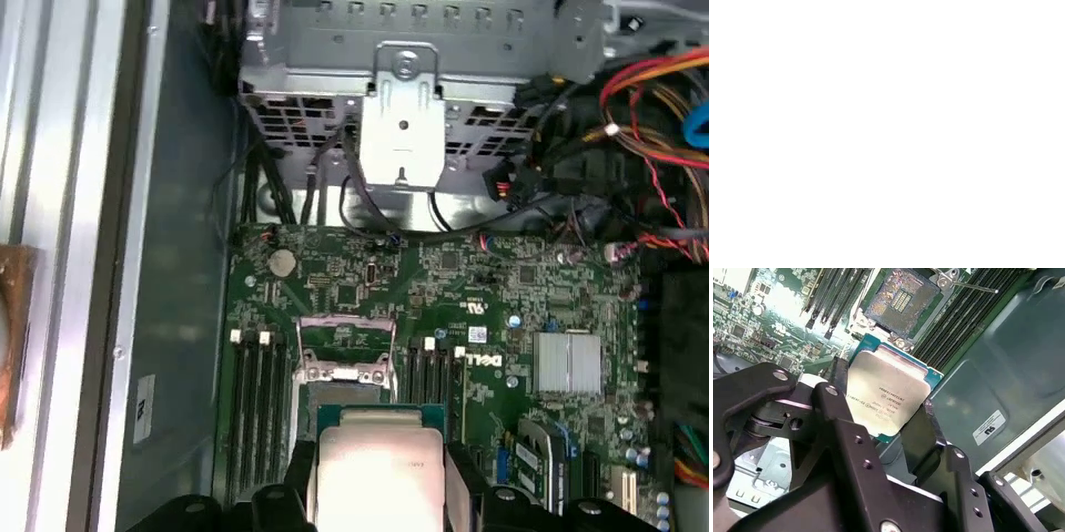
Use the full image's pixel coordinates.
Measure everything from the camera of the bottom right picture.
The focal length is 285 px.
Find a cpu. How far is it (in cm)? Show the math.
Pixel: (888, 391)
Endpoints: (851, 363), (916, 411)
Size in the image = √((916 - 851)² + (411 - 363)²) = 81 px
Physical size ≈ 4.3 cm
Depth = focal length · physical size / size in the image = 285 · 4.3 / 81 = 15.1 cm
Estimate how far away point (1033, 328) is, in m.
0.236
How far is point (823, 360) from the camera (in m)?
0.320
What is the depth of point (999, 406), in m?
0.229
